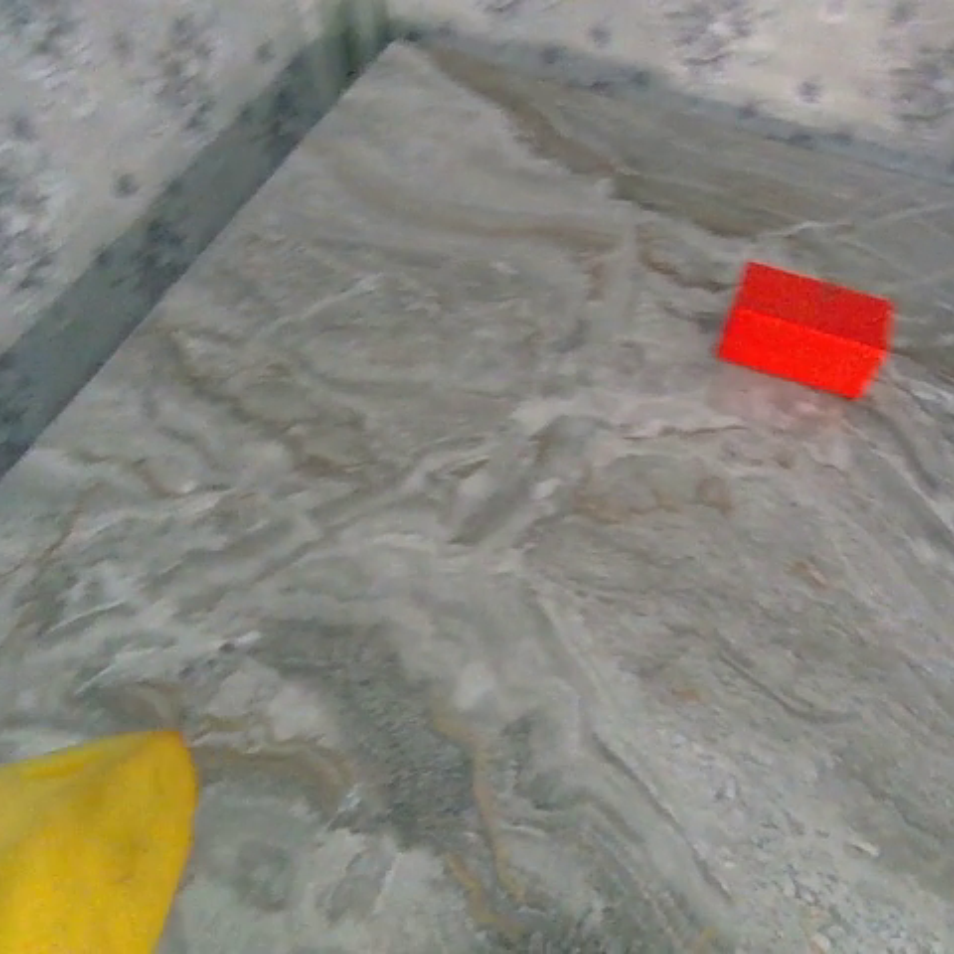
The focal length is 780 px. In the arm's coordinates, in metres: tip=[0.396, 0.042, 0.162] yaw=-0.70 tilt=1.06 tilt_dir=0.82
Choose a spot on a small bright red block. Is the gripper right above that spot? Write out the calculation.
Small bright red block: pixel (813, 332)
Going straight down, the gripper lands at: (533, 910)
Gap right in the picture ≈ 0.098 m
Gap up in the picture ≈ 0.190 m
Picture right, in the arm's axes = (cos(yaw), sin(yaw)) = (cos(-0.70), sin(-0.70)) = (0.765, -0.644)
Picture up, in the arm's axes = (-sin(yaw), cos(yaw)) = (0.644, 0.765)
Move = gap right × picture right + gap up × picture up = 0.098 × (0.765, -0.644) + 0.190 × (0.644, 0.765) = (0.197, 0.082) m
Target = tip + move = (0.396, 0.042) + (0.197, 0.082) = (0.593, 0.124) m
Distance to move = √(0.197² + 0.082²) = 0.213 m
Lined up (within 0.02 m)? 0.213 ≥ 0.02, so no
